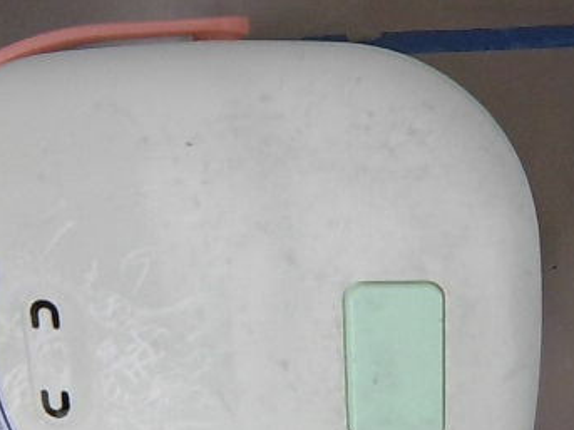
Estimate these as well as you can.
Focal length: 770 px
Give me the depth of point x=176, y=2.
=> Roughly 14.9 inches.
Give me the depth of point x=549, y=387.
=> Roughly 14.9 inches.
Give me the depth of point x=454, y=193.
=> Roughly 7.5 inches.
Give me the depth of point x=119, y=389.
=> Roughly 8.4 inches.
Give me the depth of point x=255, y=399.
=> Roughly 8.1 inches.
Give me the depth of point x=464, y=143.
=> Roughly 7.5 inches.
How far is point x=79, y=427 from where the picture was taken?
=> Roughly 8.6 inches.
